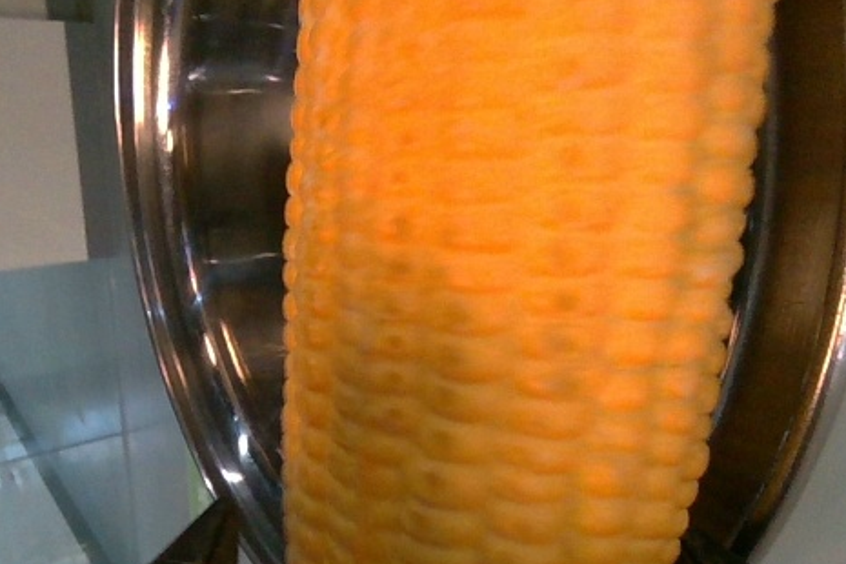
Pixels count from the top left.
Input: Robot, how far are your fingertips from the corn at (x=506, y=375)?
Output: ~3.8 centimeters
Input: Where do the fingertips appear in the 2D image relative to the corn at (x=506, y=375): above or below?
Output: below
